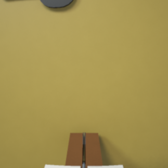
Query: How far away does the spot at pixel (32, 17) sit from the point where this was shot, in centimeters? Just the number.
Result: 11.4
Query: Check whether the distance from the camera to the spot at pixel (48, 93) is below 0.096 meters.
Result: no
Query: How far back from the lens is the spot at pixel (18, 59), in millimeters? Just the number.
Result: 121
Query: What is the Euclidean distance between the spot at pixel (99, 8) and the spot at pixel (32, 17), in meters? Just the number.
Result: 0.051
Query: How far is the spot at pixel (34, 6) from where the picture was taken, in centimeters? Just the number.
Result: 11.2
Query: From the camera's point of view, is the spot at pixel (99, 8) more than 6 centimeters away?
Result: yes
